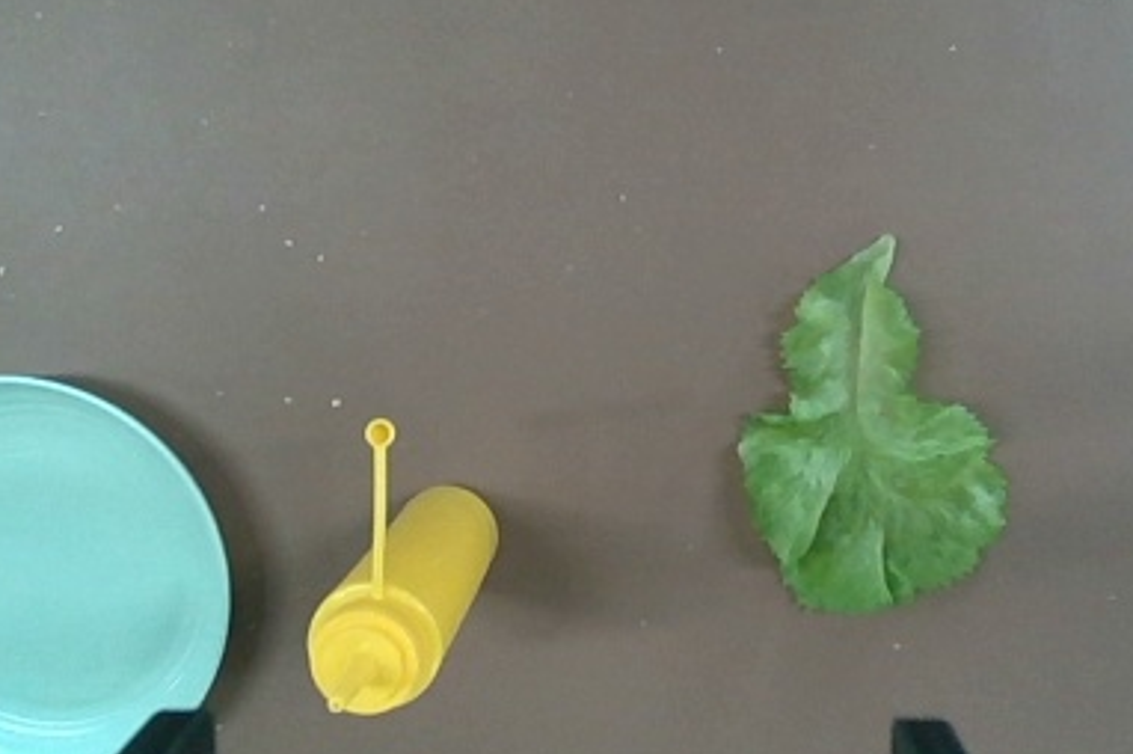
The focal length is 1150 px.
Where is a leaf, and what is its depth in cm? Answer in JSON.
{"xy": [879, 491], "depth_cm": 52.3}
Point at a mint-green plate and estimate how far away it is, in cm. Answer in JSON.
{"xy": [16, 550], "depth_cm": 54.2}
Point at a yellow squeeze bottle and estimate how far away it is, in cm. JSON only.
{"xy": [384, 630], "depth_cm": 38.9}
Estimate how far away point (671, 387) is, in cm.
53.1
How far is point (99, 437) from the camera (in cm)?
53.0
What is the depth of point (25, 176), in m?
0.53
